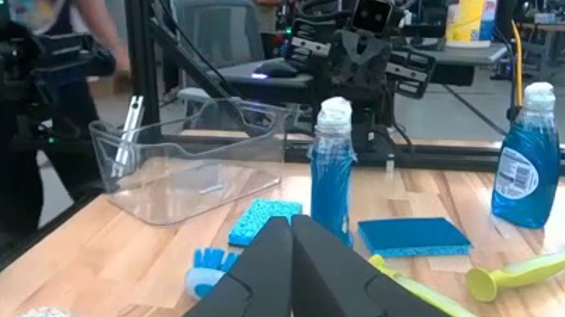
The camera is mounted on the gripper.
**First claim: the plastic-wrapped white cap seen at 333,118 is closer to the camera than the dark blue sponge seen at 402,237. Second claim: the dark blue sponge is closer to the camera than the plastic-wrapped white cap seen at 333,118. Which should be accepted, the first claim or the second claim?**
the first claim

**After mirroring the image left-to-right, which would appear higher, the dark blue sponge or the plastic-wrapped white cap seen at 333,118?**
the plastic-wrapped white cap

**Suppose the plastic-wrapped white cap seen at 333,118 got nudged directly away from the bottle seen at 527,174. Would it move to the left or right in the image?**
left

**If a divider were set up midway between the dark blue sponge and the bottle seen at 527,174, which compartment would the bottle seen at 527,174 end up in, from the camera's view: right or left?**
right

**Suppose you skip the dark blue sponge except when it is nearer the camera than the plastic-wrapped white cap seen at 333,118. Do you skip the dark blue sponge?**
yes

